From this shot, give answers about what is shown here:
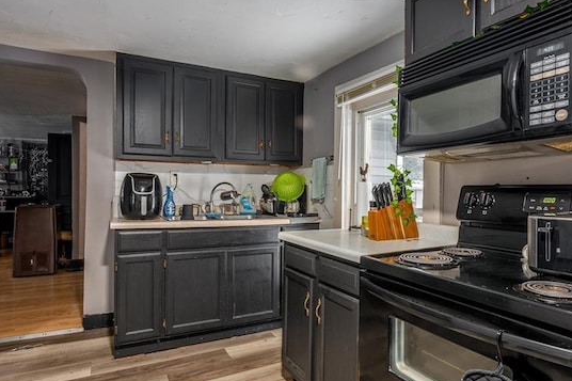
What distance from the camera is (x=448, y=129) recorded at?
1474mm

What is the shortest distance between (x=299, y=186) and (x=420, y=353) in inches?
89.4

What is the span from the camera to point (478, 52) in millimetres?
1349

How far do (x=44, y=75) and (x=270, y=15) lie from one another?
2.85m

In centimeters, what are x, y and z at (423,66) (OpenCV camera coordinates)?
(62, -56, 161)

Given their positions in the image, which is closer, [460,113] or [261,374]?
[460,113]

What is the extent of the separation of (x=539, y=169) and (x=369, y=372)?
3.57 feet

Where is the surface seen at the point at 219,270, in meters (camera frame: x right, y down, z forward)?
(-0.52, 0.63, 2.72)

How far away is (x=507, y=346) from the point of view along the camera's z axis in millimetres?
877

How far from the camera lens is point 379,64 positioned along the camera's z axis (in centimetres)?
251

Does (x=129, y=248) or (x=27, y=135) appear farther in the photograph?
(x=27, y=135)

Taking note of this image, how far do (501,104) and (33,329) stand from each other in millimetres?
3601

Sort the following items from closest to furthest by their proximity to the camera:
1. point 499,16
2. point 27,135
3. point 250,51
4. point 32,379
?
1. point 499,16
2. point 32,379
3. point 250,51
4. point 27,135

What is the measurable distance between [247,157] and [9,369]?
231 cm

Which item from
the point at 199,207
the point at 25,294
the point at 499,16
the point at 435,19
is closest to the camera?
the point at 499,16

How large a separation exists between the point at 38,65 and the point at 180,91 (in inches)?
44.3

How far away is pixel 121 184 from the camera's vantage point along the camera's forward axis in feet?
10.1

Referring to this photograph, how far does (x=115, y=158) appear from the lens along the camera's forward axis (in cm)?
298

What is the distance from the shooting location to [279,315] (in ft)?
9.66

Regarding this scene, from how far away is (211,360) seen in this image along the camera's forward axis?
240cm

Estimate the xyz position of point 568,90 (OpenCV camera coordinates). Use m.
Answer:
(0.84, -0.30, 1.05)

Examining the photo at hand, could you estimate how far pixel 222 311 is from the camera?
2.73m

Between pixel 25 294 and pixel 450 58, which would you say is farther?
pixel 25 294
